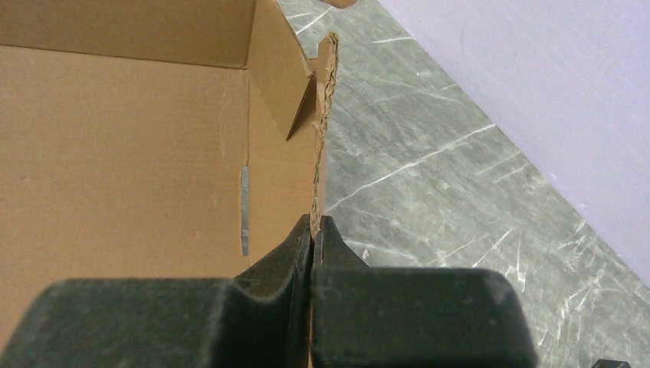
> Could you estimate how far the spot at pixel (198, 231) is from the camera (cm)? Reply in plain English.
The estimated depth of the spot at pixel (198, 231) from the camera is 21.1 centimetres.
> camera to the spot at pixel (180, 206) longer than camera to the spot at pixel (310, 35)? (Y/N)
N.
> Which of the spot at pixel (381, 124) and the spot at pixel (27, 289) is the camera farther from? Reply in plain English.
Of the spot at pixel (381, 124) and the spot at pixel (27, 289), the more remote from the camera is the spot at pixel (381, 124).
> distance from camera to the spot at pixel (426, 156) (cm)? Reply in plain English.
The camera sees the spot at pixel (426, 156) at a depth of 35.2 centimetres.
> Can you estimate how far the spot at pixel (27, 289) is from the spot at pixel (426, 156) (cm)? Reply in plain English.
A straight line from the spot at pixel (426, 156) to the spot at pixel (27, 289) would be 33.0 centimetres long.
